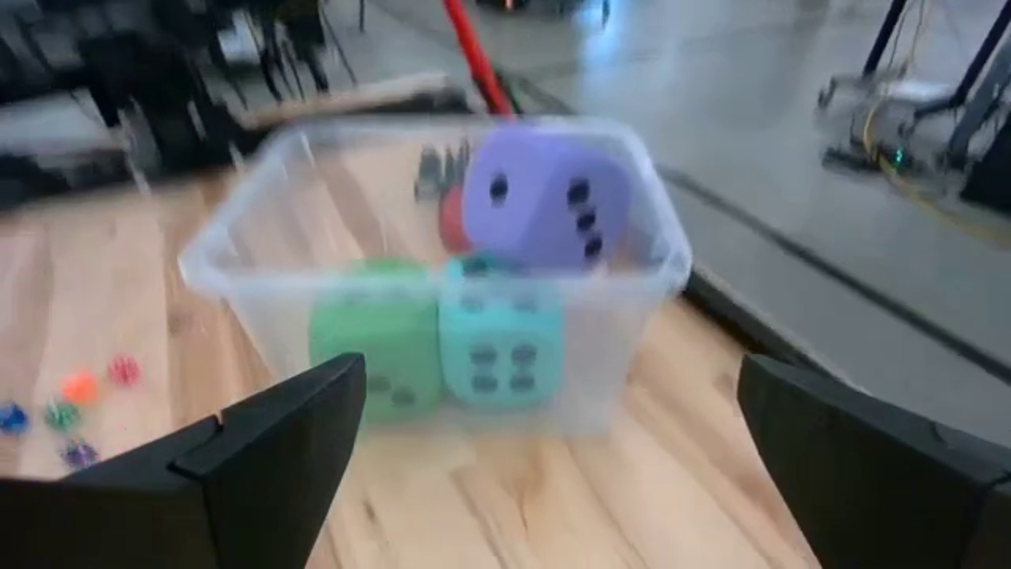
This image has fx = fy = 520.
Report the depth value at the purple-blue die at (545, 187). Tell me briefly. I'd say 28.7 centimetres.
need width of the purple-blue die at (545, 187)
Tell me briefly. Best guess: 10.7 centimetres.
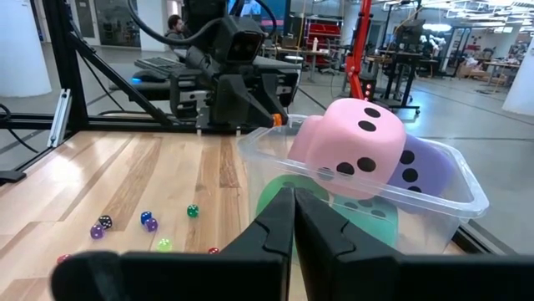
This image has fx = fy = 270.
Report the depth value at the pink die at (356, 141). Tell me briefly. I'd say 24.8 centimetres.
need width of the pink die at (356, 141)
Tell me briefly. Best guess: 8.3 centimetres.
